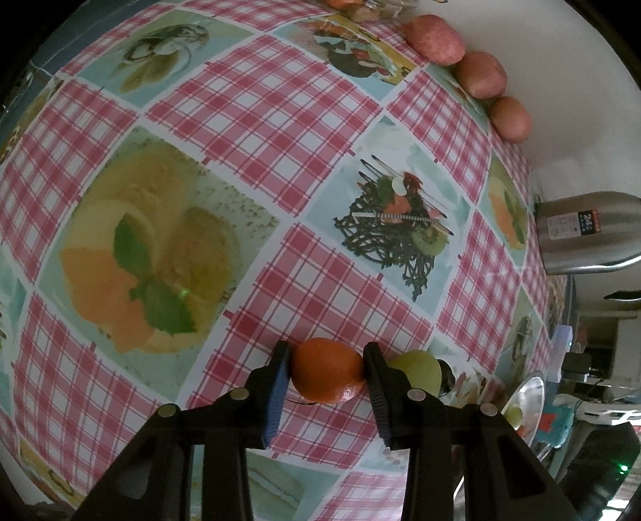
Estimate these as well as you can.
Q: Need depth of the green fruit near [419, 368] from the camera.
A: 0.124 m
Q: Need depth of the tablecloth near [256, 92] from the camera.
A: 0.134 m
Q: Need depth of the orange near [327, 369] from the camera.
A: 0.100 m
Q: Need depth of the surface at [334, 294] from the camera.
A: 0.140 m
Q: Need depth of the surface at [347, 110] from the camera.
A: 0.157 m
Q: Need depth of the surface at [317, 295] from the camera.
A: 0.136 m
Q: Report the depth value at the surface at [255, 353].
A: 0.120 m
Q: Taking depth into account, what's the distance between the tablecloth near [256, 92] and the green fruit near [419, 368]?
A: 0.201 m
